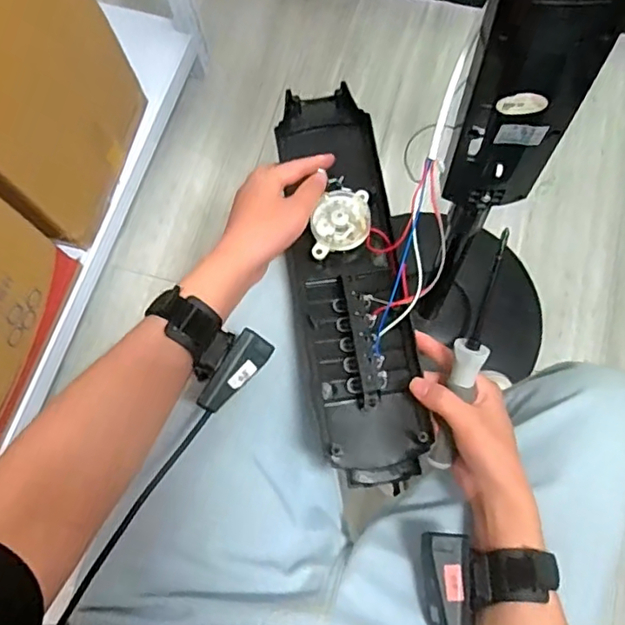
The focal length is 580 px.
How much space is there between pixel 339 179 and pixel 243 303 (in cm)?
14.9

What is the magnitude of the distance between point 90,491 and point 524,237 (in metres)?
1.008

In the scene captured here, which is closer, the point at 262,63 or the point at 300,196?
the point at 300,196

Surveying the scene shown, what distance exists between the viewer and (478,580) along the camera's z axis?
1.406 feet

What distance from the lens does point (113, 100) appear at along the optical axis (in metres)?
0.980

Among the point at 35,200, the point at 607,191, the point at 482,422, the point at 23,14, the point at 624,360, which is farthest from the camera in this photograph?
the point at 607,191

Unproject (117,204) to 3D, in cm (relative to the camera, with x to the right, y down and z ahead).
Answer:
(-35.3, -19.6, 106.8)

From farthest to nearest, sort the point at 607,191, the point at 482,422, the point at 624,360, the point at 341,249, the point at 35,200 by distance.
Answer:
the point at 607,191 → the point at 624,360 → the point at 35,200 → the point at 341,249 → the point at 482,422

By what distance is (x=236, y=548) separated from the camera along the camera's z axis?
0.465m

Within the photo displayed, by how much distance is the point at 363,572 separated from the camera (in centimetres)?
46.2

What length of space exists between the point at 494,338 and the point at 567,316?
186mm

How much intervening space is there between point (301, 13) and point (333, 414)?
1.182 m

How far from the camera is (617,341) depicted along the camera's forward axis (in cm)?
105.7

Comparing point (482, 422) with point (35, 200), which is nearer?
point (482, 422)

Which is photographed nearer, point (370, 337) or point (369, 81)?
point (370, 337)

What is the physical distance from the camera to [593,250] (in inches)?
45.04

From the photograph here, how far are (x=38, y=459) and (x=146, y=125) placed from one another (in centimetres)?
89.3

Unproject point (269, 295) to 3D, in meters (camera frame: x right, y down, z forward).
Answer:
(-0.039, -0.016, 0.526)

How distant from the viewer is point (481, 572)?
428 millimetres

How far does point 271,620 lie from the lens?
41.8 cm

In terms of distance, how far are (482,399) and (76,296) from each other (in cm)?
78.4

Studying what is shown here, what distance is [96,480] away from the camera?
0.366 meters

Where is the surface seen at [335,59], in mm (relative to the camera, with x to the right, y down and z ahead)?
(52, -575, 1323)
